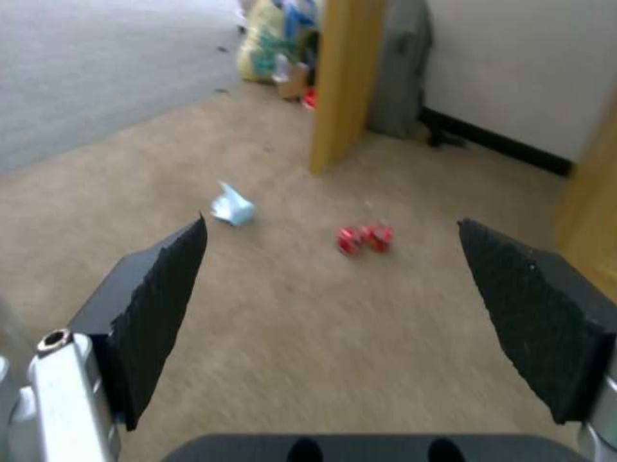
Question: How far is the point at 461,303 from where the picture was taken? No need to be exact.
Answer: About 657 mm

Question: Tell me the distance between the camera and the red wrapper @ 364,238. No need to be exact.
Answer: About 714 mm

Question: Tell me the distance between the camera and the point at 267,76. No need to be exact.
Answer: About 1381 mm

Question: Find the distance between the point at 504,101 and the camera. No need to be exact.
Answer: About 1158 mm

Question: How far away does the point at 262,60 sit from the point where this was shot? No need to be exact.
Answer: About 1354 mm

